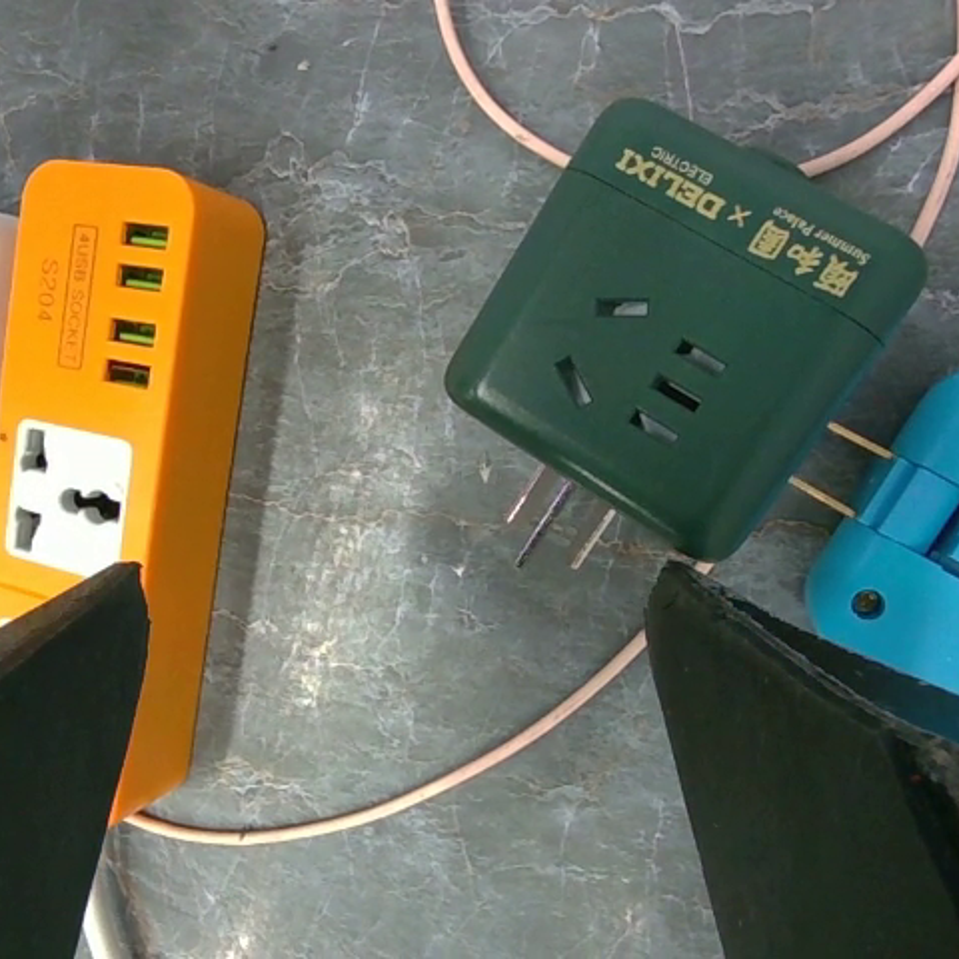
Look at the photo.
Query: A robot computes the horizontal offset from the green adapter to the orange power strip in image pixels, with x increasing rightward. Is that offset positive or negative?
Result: negative
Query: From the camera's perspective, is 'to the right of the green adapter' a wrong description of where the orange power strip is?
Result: yes
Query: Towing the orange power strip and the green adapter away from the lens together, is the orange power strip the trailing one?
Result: no
